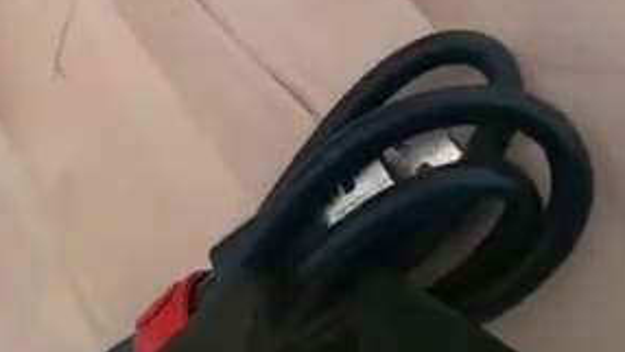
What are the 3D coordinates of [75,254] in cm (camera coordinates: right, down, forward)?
(-5.5, 1.8, 15.9)

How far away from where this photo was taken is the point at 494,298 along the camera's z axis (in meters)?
0.105

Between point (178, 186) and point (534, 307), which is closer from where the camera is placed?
point (534, 307)

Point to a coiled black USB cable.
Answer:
(455,162)

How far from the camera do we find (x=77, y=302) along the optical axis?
6.28 inches

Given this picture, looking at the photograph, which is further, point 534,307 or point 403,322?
point 534,307

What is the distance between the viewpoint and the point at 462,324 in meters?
0.086

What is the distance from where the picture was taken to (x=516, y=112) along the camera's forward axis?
9.9 centimetres

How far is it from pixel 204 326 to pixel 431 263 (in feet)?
0.146

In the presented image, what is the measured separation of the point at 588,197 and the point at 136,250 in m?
0.091

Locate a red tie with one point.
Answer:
(171, 324)

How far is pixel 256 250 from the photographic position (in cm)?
10.7

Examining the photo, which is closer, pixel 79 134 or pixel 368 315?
pixel 368 315

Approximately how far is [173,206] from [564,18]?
0.265 ft

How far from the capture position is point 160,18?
145mm

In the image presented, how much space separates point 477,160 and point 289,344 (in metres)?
0.039

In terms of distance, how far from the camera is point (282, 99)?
132 millimetres

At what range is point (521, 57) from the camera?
0.366ft

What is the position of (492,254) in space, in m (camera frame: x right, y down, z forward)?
(0.025, 0.011, 0.104)
